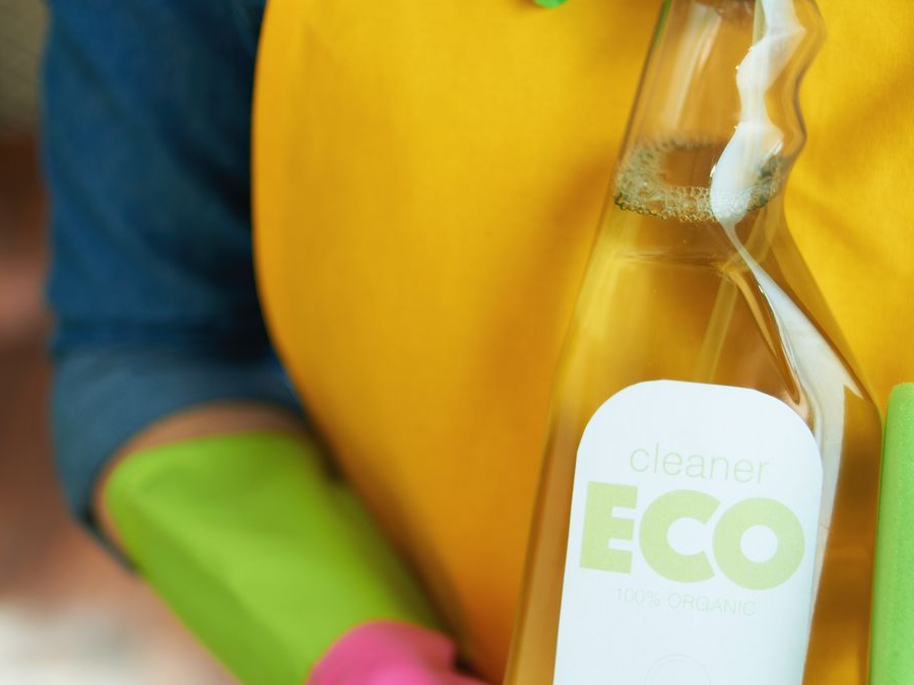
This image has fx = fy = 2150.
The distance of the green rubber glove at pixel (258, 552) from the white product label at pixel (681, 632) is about 16.0 cm.
